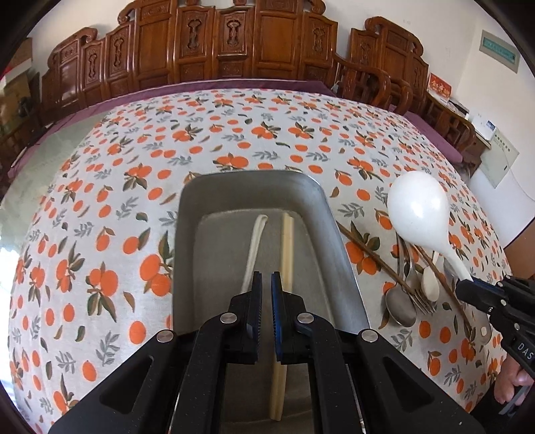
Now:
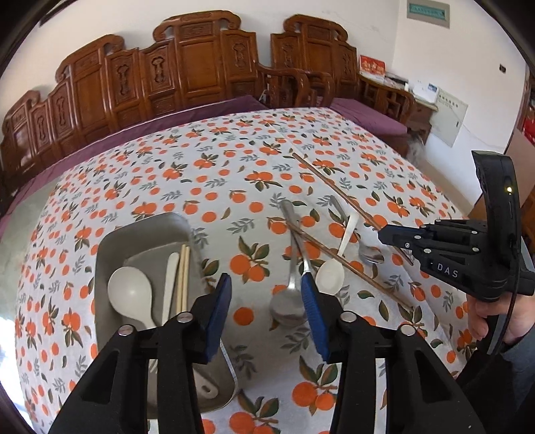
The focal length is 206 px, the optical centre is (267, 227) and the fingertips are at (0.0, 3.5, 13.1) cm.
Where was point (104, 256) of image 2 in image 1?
[188, 203]
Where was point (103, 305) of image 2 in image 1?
[182, 265]
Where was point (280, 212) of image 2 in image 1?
[384, 207]
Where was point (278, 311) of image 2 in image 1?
[390, 310]
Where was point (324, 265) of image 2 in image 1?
[424, 271]
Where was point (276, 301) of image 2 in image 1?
[388, 299]
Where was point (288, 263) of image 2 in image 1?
[396, 261]
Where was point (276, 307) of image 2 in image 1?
[389, 305]
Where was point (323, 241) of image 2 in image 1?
[423, 247]
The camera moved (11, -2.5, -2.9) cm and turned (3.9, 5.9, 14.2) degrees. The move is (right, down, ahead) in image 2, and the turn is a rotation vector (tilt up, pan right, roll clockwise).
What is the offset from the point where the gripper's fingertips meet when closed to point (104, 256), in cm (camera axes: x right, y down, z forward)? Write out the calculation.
In image 1: (188, 203)
Lens distortion: too large to triangulate
Estimated depth ~ 18.9 cm
Right of the camera ~ -19.6 cm
Down from the camera ~ 3.6 cm
From the fingertips = (right, down, depth) - fingertips = (-19.6, 3.6, 18.9) - (0.0, 3.5, 13.1) = (-19.6, 0.1, 5.8) cm
Would closing now pinch that exact spot? no
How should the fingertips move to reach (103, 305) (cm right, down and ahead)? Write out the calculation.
In image 1: (182, 265)
Lens distortion: too large to triangulate
Estimated depth ~ 15.5 cm
Right of the camera ~ -17.4 cm
Down from the camera ~ 8.3 cm
From the fingertips = (right, down, depth) - fingertips = (-17.4, 8.3, 15.5) - (0.0, 3.5, 13.1) = (-17.4, 4.8, 2.4) cm
Would closing now pinch that exact spot? no
